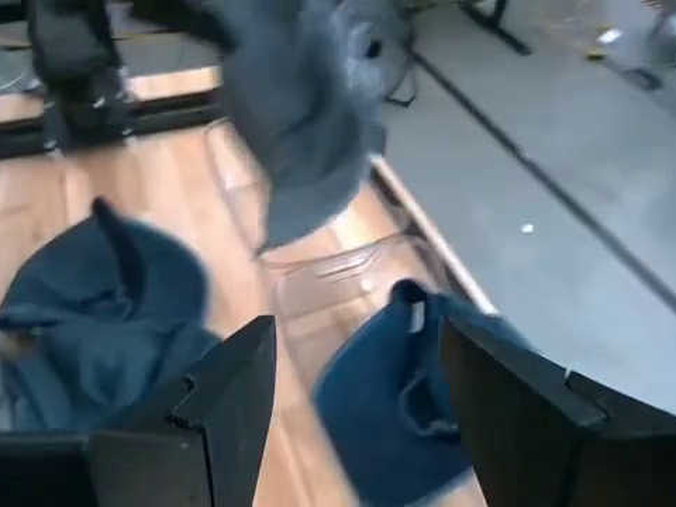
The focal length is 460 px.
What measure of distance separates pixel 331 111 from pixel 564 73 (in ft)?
10.17

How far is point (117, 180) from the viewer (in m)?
0.64

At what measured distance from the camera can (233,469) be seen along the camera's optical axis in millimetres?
69

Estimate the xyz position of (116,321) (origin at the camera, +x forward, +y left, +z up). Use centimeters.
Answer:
(46.1, 23.0, -7.1)

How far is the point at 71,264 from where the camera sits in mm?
513

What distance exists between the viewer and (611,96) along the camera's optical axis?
275.1 centimetres

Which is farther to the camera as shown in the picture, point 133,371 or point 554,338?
point 554,338

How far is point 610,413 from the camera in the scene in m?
0.06

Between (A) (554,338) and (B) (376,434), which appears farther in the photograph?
(A) (554,338)

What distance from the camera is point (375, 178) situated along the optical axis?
27.21 inches

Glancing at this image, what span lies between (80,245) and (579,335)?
5.209ft

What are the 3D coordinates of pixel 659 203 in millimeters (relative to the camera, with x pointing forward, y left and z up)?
(2124, -1470, 229)

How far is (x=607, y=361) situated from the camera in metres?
1.54

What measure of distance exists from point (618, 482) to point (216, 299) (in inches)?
20.03

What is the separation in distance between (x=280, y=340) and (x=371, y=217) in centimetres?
23.1

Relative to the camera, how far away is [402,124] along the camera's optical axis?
2.38 metres

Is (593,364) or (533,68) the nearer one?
(593,364)
